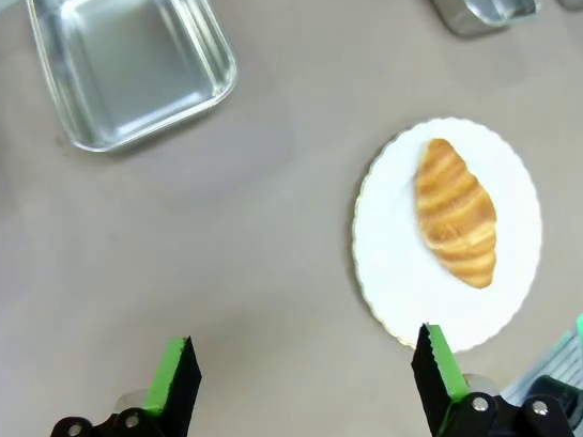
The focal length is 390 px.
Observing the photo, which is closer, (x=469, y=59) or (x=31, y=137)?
(x=31, y=137)

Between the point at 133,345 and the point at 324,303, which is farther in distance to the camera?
the point at 324,303

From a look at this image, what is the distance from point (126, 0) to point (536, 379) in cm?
81.0

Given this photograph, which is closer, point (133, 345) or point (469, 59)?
point (133, 345)

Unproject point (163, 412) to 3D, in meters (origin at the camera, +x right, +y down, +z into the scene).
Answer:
(-0.037, 0.056, 0.097)

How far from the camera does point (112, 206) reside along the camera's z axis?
0.288 m

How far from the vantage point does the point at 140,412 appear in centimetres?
9.1

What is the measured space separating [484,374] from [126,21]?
1.633 feet

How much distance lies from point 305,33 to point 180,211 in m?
0.193

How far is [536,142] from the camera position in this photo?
0.384 meters

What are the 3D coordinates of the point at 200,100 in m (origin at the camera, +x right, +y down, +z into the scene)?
(-0.073, -0.097, 0.302)

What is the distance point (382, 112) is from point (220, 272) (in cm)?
20.1

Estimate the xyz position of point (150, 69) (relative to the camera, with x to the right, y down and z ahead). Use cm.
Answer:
(-11.7, -12.6, 29.5)

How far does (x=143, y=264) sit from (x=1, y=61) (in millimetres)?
236

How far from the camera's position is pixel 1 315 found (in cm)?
26.1

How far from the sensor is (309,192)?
1.061 feet

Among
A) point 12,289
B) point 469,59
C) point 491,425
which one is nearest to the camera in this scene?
point 491,425

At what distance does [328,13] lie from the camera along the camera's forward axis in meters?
0.332

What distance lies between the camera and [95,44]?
284 mm

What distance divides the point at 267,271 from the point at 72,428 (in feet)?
0.770

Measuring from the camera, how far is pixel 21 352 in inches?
10.40

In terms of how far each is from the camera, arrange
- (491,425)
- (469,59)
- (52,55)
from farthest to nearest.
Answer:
(469,59), (52,55), (491,425)

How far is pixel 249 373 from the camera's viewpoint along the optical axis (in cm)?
30.9
